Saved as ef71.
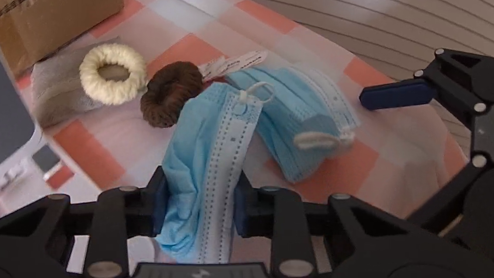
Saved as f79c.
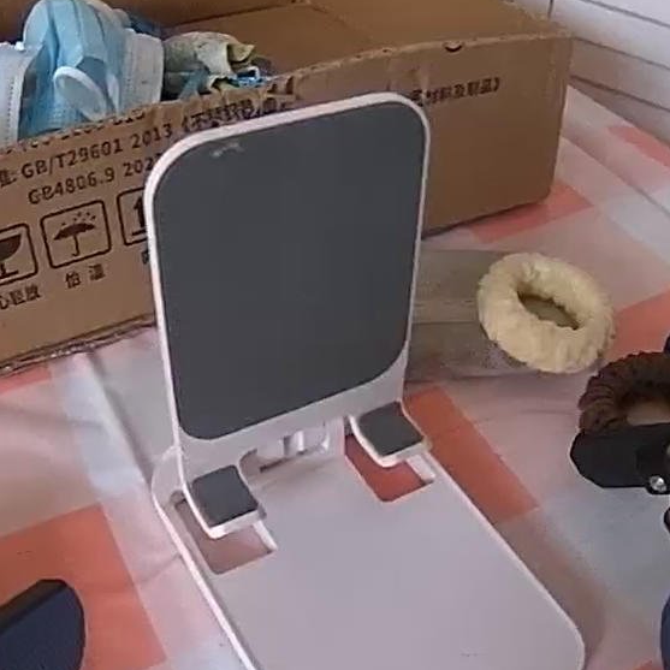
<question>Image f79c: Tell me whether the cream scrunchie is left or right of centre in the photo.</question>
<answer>Right</answer>
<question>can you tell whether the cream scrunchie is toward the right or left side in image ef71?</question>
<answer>Left</answer>
